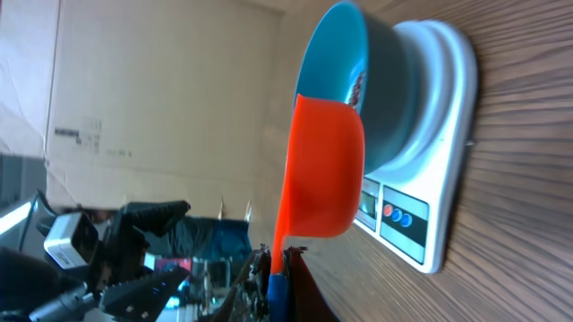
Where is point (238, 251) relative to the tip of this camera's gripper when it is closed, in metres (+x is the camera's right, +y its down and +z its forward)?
(-0.335, 0.643, 2.041)

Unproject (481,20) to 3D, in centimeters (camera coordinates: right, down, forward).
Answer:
(16.1, -11.4, 23.6)

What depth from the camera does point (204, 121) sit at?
3.316ft

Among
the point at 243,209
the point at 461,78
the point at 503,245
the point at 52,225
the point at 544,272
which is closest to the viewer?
the point at 544,272

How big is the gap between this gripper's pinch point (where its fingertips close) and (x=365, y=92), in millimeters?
144

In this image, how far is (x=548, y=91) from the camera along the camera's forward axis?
0.183 metres

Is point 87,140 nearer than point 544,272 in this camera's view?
No

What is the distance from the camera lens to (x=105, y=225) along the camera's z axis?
347mm

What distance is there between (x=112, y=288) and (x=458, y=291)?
315mm

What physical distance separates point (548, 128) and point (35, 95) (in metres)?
1.148

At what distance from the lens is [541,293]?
0.572 ft

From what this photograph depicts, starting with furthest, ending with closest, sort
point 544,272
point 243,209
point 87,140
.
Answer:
point 243,209, point 87,140, point 544,272

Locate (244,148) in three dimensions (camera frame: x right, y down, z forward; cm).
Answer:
(-14.4, -4.3, 107.0)

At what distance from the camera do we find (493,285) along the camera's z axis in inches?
7.91

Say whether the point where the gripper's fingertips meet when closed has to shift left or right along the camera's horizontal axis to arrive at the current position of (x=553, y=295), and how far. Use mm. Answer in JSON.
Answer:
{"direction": "right", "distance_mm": 157}

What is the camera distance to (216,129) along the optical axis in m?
1.028

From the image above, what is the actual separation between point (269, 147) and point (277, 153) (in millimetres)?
109

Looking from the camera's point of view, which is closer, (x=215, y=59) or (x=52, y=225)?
(x=52, y=225)

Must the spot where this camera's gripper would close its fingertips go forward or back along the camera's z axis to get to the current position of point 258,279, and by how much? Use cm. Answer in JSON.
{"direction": "back", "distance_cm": 2.3}

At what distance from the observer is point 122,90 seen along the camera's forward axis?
3.010 feet

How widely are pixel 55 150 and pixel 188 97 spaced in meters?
0.448

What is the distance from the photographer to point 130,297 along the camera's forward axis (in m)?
0.283

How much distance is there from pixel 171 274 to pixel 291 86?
1.880 feet

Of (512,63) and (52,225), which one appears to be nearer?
(512,63)

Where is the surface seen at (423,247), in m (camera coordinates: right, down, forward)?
(0.117, 0.074, 0.243)

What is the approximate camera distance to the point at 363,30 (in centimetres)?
20.6

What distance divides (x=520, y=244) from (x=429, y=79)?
0.132 meters
